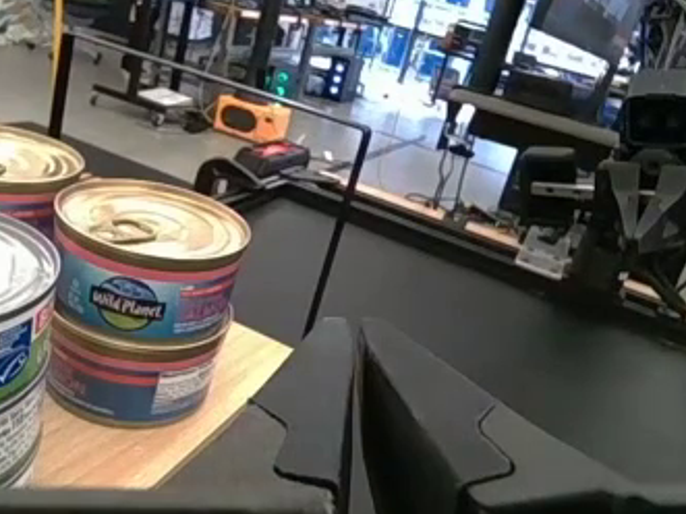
Please estimate how far the tin near column 152, row 241 lies ahead of the gripper tips along its pointing axis. No need to be exact. Write numbers in words. -> Sixteen centimetres.
From the wrist camera view, is the tin near column 152, row 241 on the gripper's left side? -> Yes.
